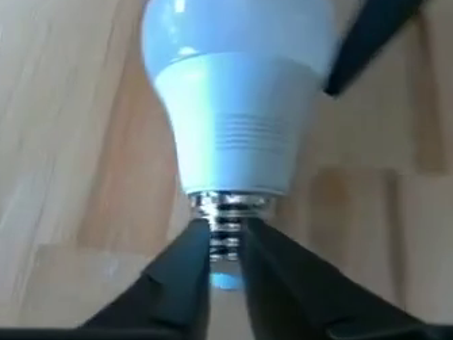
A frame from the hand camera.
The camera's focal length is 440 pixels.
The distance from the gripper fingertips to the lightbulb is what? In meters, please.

0.049 meters.

